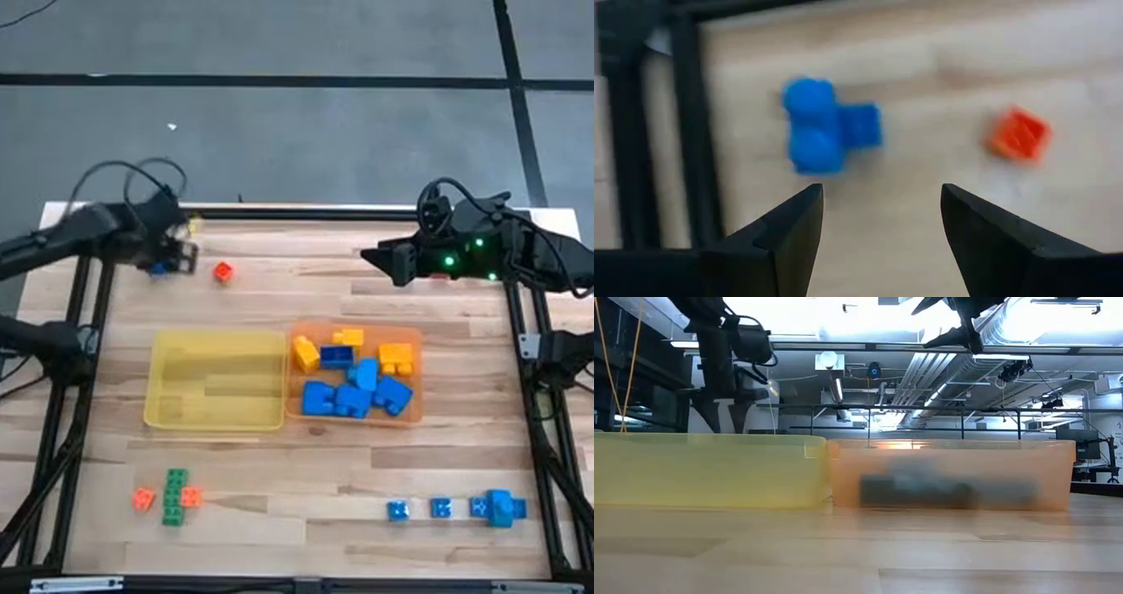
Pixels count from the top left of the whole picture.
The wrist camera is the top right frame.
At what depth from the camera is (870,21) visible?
0.736 ft

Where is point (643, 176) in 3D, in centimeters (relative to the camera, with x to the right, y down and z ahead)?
(-17.2, 2.0, 21.0)

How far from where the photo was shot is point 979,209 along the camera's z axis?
0.08 m

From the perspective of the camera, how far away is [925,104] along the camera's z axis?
8.65 inches

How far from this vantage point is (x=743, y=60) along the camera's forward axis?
22.7 cm

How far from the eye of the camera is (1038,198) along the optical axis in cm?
21.3

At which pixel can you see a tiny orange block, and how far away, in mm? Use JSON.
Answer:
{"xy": [1018, 135], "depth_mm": 194}

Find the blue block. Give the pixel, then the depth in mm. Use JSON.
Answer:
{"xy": [825, 124], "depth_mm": 169}

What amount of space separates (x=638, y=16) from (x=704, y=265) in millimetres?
263

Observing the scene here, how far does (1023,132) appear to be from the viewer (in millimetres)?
194

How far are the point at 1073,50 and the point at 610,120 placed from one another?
0.38 metres

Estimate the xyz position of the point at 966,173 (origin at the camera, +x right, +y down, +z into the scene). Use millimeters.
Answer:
(86, 18, 216)

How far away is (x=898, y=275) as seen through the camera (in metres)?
0.21

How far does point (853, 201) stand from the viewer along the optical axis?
0.717 feet

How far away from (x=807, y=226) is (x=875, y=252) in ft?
0.49

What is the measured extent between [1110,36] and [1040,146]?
117 millimetres
